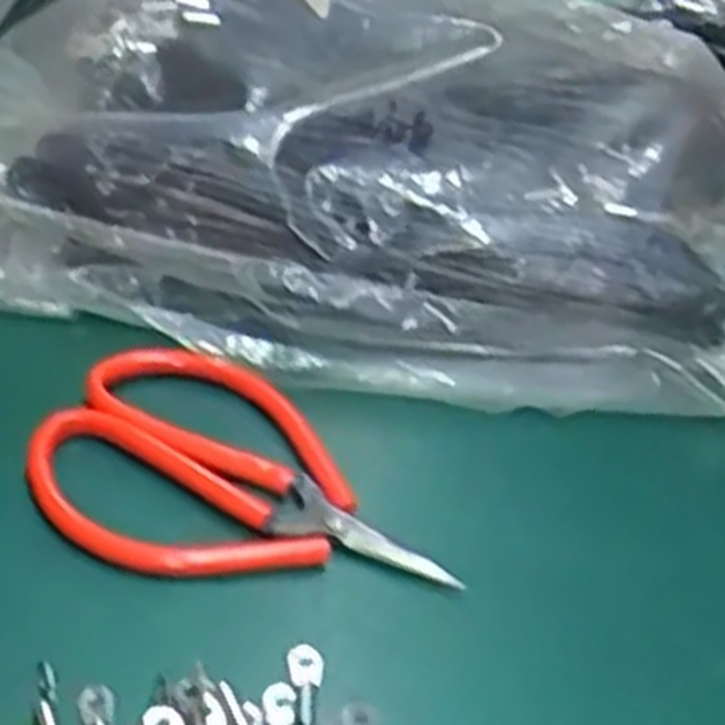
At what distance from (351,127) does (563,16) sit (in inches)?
5.12

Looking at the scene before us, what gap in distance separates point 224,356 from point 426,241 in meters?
0.068

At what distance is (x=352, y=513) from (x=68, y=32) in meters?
0.205

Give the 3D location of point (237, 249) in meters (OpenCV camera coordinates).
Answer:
(-0.037, -0.034, 0.354)

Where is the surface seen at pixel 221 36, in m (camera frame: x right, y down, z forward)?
(-0.048, -0.110, 0.398)

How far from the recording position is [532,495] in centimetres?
33.5

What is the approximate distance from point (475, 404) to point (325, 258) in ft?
0.204

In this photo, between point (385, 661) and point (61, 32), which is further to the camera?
point (61, 32)

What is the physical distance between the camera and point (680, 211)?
364 millimetres

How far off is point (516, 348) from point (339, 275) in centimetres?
5.8

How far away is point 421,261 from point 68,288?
0.106 meters

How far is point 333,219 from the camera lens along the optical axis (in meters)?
0.356

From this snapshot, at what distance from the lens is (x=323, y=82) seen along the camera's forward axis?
1.236 ft

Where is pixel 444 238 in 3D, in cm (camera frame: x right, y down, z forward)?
(2.4, -3.7, 35.2)

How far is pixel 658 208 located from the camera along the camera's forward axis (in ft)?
1.201

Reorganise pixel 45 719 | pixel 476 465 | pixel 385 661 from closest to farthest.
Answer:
pixel 45 719 < pixel 385 661 < pixel 476 465

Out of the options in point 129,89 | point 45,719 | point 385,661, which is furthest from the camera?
point 129,89

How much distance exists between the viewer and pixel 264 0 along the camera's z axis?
0.411 meters

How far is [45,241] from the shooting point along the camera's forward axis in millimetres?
363

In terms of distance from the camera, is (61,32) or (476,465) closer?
(476,465)

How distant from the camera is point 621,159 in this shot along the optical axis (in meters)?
0.373

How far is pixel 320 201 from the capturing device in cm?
35.7
